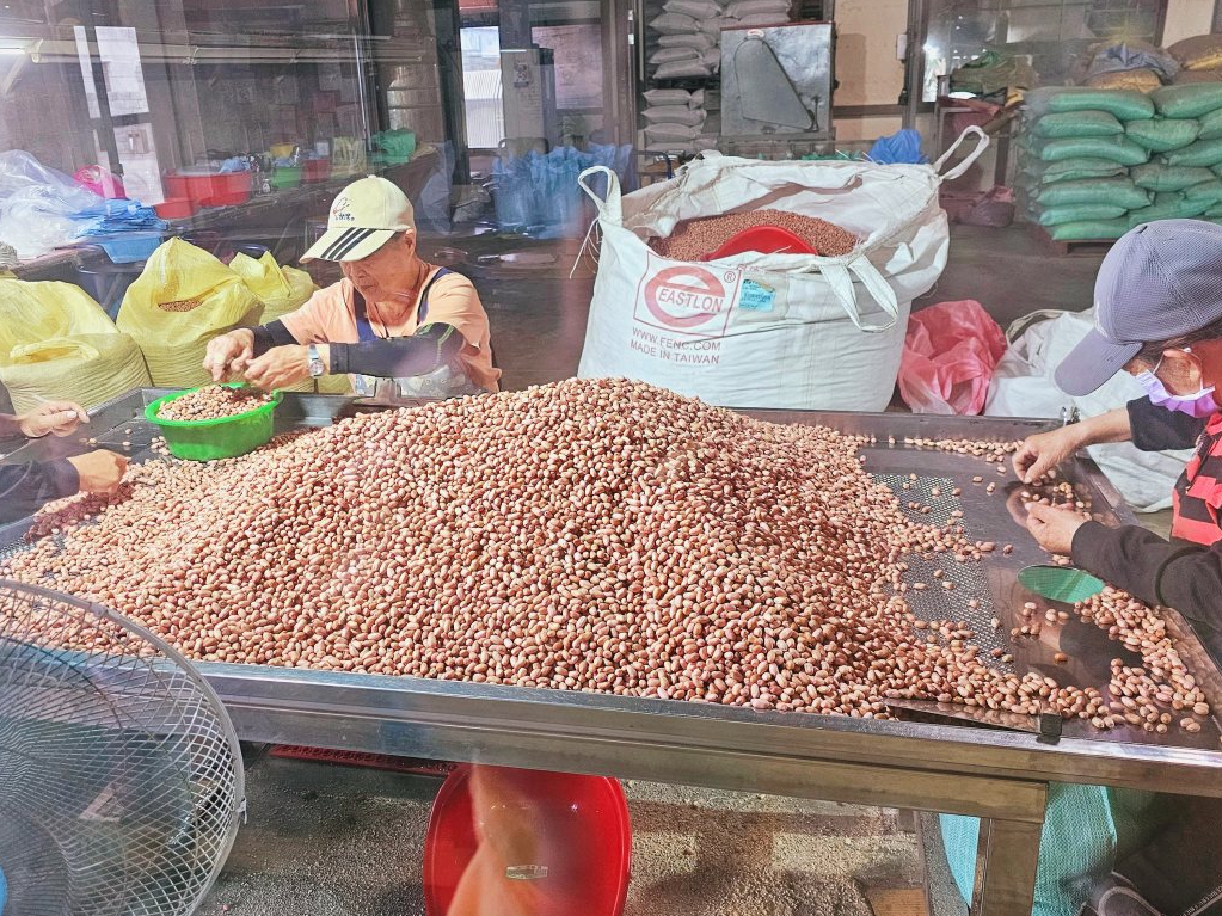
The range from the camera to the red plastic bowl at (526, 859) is 178 cm.
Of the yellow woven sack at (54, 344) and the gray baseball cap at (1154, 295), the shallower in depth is the gray baseball cap.
